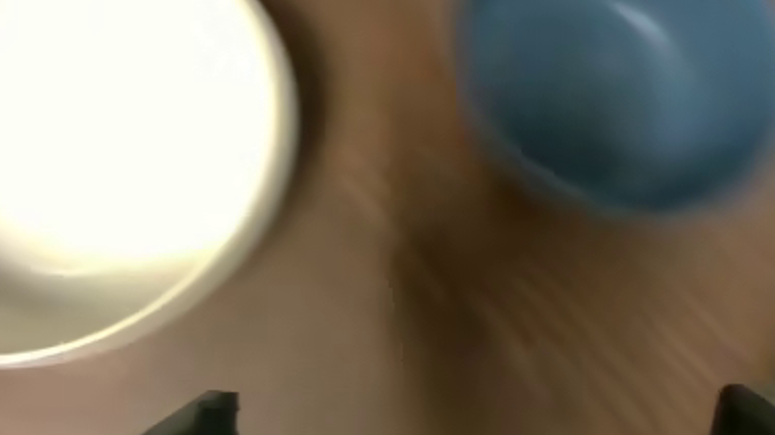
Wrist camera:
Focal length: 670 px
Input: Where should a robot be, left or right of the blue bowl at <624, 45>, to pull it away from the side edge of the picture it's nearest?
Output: left
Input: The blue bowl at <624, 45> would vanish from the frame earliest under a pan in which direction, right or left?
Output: left
